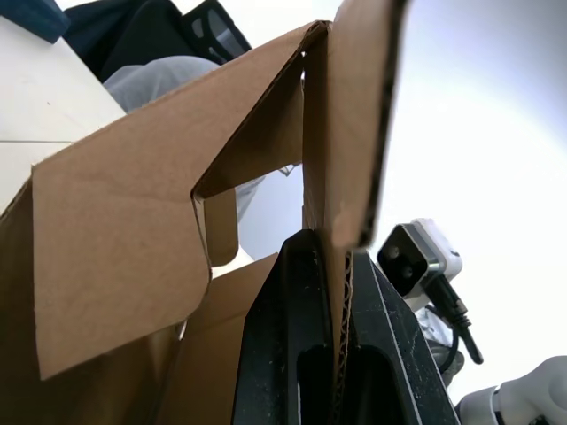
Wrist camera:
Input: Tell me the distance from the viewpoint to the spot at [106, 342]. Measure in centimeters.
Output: Around 6.4cm.
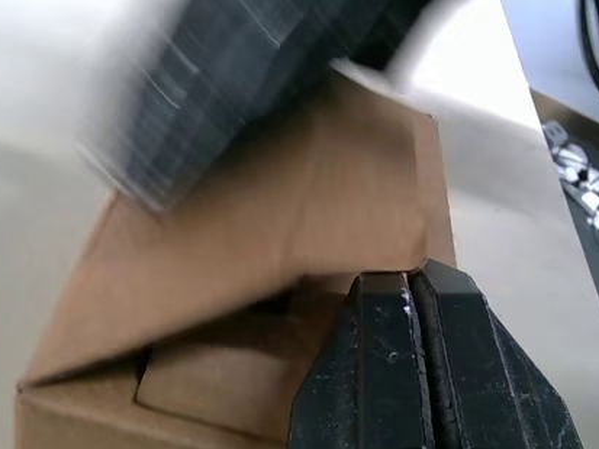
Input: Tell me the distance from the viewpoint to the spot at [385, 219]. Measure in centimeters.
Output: Around 10.0cm.
